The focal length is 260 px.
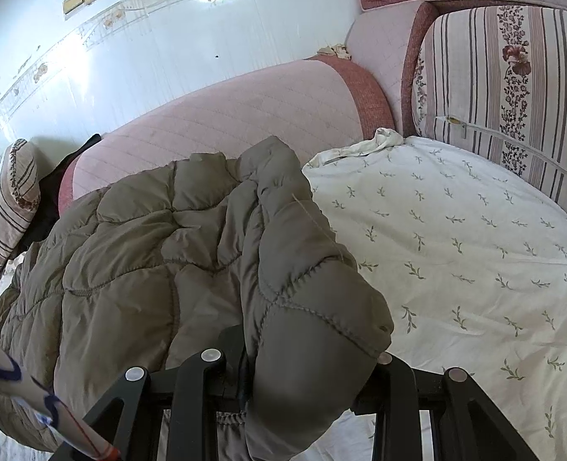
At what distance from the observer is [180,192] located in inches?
9.34

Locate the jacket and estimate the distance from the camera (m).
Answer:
(139, 253), 0.178 m

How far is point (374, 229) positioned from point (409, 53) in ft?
1.476

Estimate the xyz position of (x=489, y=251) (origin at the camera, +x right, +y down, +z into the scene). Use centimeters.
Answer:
(23.4, 2.2, 22.3)

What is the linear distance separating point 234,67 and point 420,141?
54.1 centimetres

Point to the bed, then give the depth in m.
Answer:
(486, 253), 0.224 m

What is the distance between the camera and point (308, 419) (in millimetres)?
64

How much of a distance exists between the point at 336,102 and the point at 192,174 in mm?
366

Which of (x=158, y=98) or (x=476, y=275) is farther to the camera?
(x=158, y=98)

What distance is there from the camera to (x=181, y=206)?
0.229 m

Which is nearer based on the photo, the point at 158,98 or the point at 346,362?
the point at 346,362

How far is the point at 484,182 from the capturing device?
31.2cm

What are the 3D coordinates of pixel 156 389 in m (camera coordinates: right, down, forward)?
(-0.040, 0.048, 0.061)

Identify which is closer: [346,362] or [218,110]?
[346,362]

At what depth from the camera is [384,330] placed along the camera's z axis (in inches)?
2.71

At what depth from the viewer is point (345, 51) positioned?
61.8 centimetres

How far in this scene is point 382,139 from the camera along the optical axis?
1.536 feet

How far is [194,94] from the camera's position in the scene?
1.663ft

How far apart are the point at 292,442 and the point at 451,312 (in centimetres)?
19.2
